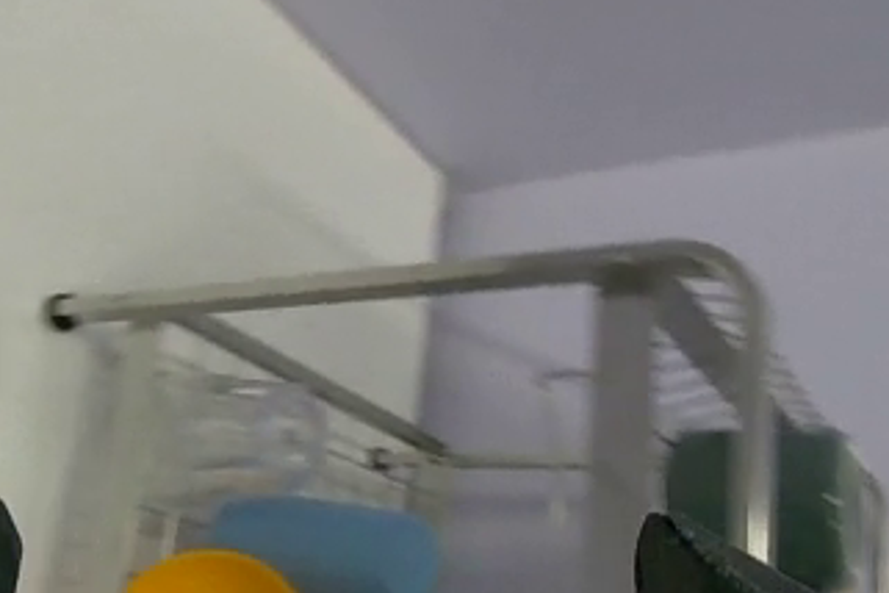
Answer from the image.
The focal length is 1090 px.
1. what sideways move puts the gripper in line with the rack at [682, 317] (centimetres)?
right by 14.5 centimetres
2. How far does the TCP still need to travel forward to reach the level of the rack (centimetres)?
26.0 centimetres
